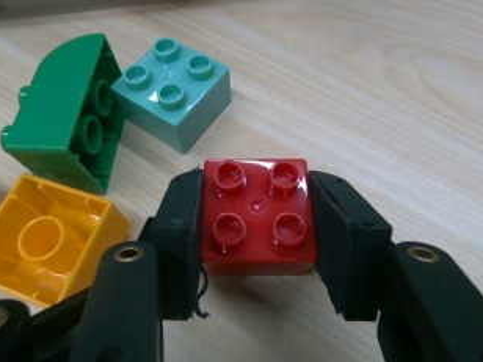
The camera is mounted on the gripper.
the teal block near (170, 90)_width: 0.035 m
3D distance between the red block near (257, 228) and the teal block near (170, 90): 0.060 m
the red block near (257, 228) observed depth: 0.086 m
